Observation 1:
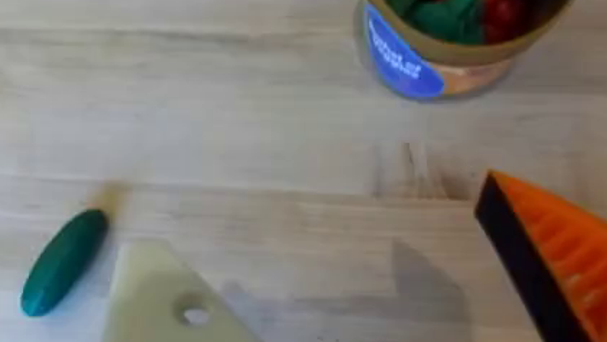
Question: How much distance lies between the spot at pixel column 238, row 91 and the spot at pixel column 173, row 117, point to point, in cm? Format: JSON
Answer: {"result_cm": 6.3}

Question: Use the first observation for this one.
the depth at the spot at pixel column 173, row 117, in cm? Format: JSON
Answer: {"result_cm": 46.3}

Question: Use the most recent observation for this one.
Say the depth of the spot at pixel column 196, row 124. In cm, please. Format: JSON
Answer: {"result_cm": 46.1}

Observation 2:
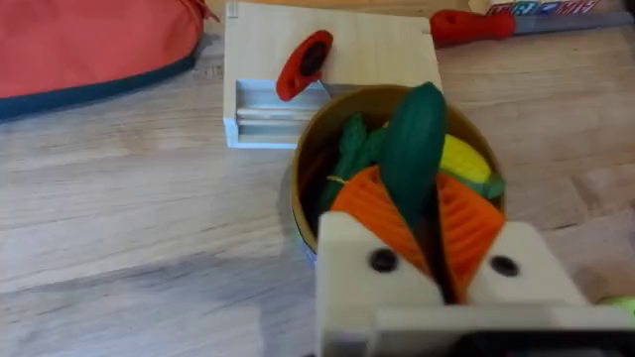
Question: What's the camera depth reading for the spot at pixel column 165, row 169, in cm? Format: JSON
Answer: {"result_cm": 31.7}

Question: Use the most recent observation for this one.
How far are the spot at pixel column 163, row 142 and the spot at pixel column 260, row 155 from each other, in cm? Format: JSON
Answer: {"result_cm": 8.8}

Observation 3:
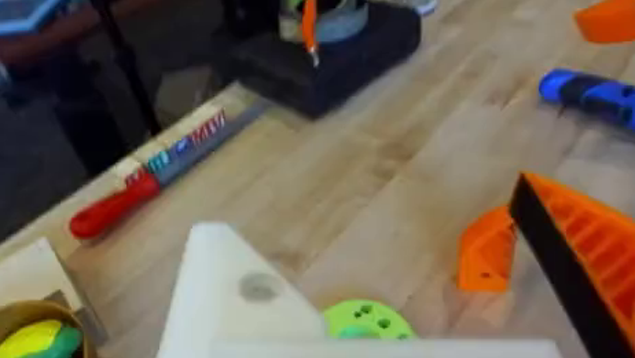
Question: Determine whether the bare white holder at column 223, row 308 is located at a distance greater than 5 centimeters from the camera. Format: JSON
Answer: {"result": true}

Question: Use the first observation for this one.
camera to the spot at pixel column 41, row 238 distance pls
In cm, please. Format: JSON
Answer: {"result_cm": 41.5}

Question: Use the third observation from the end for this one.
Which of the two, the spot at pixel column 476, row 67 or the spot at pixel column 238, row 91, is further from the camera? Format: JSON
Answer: {"result": "spot at pixel column 238, row 91"}

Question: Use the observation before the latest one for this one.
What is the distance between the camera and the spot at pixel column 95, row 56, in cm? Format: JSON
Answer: {"result_cm": 27.7}

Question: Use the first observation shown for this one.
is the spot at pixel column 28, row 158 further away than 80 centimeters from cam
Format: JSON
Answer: {"result": false}

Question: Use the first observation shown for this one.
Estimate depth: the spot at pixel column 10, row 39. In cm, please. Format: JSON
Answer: {"result_cm": 49.4}

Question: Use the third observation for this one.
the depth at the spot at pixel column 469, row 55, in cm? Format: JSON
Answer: {"result_cm": 71.1}

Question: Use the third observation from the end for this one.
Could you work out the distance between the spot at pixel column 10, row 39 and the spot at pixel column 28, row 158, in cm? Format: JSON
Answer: {"result_cm": 13.5}

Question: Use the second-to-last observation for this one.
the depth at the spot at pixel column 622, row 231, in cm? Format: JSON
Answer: {"result_cm": 37.5}

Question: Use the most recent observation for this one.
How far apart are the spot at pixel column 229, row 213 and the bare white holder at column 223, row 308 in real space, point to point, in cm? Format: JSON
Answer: {"result_cm": 44.7}

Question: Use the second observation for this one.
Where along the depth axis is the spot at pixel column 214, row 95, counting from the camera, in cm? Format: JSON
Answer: {"result_cm": 35.7}

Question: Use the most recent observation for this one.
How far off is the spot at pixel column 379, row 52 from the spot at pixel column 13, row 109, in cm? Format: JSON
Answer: {"result_cm": 248.3}

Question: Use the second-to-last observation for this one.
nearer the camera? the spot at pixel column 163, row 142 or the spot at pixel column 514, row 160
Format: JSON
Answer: {"result": "spot at pixel column 163, row 142"}

